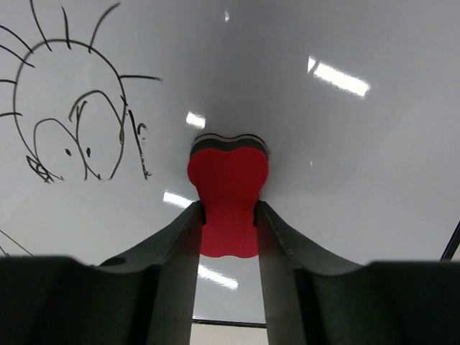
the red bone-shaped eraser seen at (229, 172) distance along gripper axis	0.7 centimetres
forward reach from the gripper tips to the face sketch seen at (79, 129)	3.5 centimetres
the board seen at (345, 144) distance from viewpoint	14.0 centimetres
